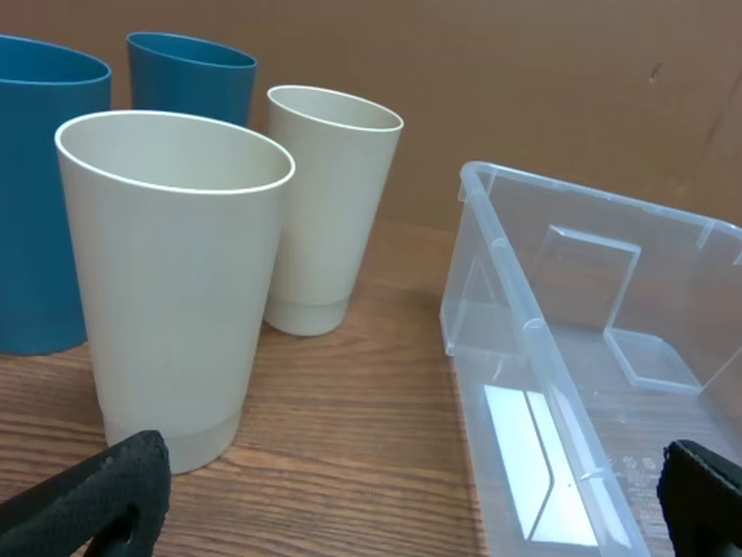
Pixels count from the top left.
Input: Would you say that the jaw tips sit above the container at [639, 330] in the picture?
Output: Nope.
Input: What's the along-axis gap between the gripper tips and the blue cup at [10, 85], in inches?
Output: Approx. 7 inches.
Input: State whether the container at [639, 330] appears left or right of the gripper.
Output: Right, I think.
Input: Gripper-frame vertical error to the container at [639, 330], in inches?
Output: It's 7 inches down in the gripper's frame.
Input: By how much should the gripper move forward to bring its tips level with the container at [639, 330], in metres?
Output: Approximately 0.35 metres.
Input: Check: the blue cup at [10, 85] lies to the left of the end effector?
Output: Yep
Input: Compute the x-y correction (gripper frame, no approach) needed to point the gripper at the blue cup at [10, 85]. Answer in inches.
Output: Move the gripper 7 inches left and 2 inches up.
